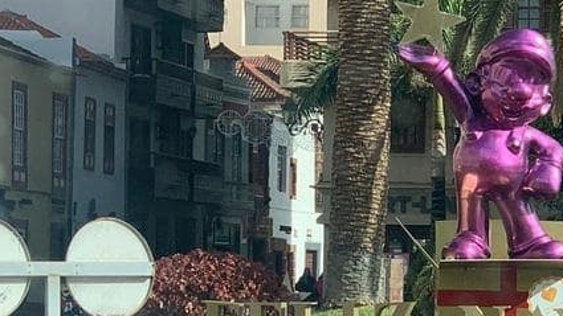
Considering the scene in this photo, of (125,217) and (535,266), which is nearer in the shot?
(535,266)

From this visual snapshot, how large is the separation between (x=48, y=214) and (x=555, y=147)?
41652 mm

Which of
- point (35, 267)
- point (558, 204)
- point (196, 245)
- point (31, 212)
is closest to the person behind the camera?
point (35, 267)

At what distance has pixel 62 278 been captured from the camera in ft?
37.7

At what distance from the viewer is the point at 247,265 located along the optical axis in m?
29.9

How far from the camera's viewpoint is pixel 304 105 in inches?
2256

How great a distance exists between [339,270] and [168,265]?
274 cm

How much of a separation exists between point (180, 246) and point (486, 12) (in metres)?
48.4

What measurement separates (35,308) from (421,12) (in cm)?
3790

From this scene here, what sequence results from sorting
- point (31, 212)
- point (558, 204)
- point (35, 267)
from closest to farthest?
point (35, 267) < point (558, 204) < point (31, 212)

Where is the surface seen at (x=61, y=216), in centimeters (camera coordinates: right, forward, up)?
(-655, 6950, -174)

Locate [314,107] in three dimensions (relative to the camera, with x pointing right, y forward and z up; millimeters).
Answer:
(839, 58977, 1274)

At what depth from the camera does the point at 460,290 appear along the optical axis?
92.7ft

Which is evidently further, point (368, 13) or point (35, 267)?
point (368, 13)

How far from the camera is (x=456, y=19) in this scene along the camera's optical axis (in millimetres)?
28697

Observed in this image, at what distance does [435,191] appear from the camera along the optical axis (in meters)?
54.2

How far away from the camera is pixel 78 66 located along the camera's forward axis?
69837 mm

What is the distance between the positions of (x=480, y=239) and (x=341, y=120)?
424cm

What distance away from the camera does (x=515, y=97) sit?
2790cm

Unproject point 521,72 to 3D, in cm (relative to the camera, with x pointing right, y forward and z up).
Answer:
(288, 2793, 103)

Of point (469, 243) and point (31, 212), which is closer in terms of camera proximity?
point (469, 243)

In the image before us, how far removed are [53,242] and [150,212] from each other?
7.14 meters

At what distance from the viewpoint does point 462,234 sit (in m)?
28.5
